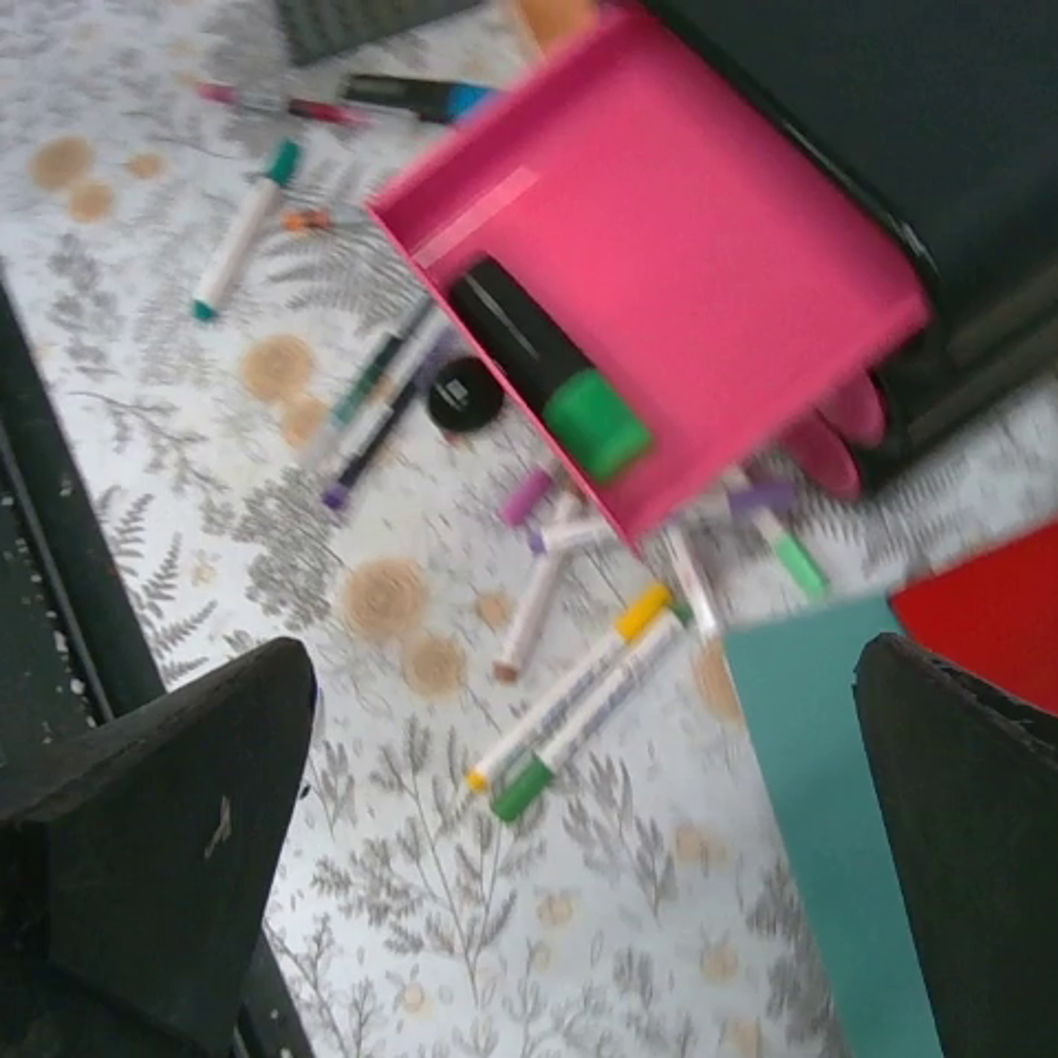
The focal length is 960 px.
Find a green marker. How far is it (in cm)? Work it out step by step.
Position in the image: (660, 638)
Opposite edges: (499, 814), (680, 617)
Size in the image = sqrt((680 - 499)^2 + (814 - 617)^2) = 268 px
True size ≈ 11.6 cm
Depth = focal length * true size / size in the image = 960 * 11.6 / 268 = 41.6 cm
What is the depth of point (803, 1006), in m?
0.38
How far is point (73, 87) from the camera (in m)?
0.59
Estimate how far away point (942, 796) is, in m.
0.11
